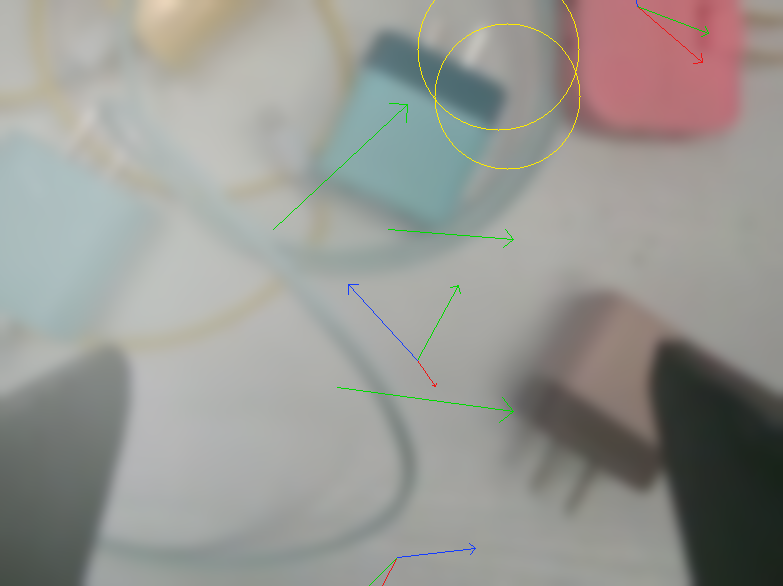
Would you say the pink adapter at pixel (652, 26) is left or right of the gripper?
Right, I think.
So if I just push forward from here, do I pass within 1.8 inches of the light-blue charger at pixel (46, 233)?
No.
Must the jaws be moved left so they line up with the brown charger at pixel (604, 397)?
No.
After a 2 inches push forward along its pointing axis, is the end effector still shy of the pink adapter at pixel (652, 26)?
Yes.
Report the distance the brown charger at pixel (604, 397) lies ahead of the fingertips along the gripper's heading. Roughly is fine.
Around 2 inches forward.
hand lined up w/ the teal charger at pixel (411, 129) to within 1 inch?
No.
